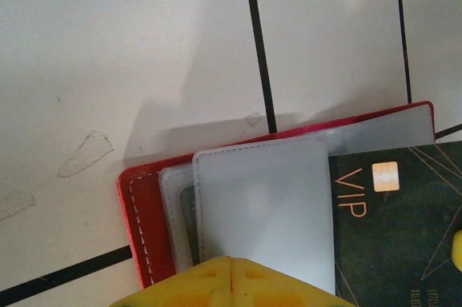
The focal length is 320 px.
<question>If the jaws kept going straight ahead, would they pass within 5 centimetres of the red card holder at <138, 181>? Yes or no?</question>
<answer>yes</answer>
